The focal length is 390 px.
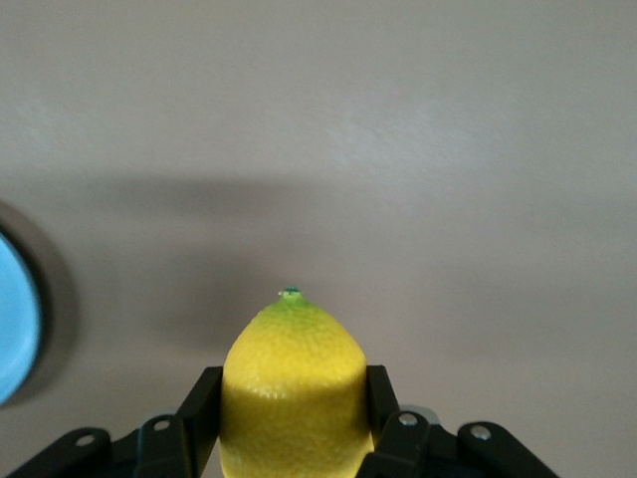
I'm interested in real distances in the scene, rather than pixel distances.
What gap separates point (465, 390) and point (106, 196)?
35.1cm

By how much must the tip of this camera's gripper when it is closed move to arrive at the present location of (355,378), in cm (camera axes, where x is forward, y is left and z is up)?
(-2.7, -2.3, 1.0)

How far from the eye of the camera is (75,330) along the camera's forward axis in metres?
0.327

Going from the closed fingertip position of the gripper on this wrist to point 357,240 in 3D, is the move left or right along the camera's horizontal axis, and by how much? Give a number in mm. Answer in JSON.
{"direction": "right", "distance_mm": 41}

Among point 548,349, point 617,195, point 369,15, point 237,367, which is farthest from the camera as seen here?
point 548,349

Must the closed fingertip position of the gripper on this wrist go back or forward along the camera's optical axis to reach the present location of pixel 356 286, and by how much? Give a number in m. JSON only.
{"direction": "forward", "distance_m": 0.163}

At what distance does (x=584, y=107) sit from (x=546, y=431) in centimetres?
28.9

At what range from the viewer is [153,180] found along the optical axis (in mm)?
308

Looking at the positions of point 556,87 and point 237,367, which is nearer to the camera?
point 237,367

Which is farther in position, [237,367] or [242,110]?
[242,110]

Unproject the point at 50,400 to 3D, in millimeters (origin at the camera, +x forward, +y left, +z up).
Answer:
(338, 240, -142)

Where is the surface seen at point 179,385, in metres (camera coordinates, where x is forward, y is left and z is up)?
(0.338, 0.125, -0.128)

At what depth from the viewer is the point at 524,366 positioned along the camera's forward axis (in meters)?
0.343

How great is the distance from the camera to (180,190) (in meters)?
0.310

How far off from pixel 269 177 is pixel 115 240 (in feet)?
0.449

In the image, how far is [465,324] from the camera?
1.098 ft

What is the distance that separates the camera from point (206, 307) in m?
0.327

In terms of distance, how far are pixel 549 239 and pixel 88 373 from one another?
415 millimetres

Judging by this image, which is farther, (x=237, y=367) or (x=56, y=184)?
(x=56, y=184)

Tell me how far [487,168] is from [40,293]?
0.386 meters

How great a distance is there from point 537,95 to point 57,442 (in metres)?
0.358

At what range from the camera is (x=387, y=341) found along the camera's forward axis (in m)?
0.335

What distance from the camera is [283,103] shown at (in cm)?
30.0

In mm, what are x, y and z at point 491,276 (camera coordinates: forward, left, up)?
(328, -145, -31)

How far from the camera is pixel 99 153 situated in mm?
303

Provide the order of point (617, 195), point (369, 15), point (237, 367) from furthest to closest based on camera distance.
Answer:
point (617, 195), point (369, 15), point (237, 367)

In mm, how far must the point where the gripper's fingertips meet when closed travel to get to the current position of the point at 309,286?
163
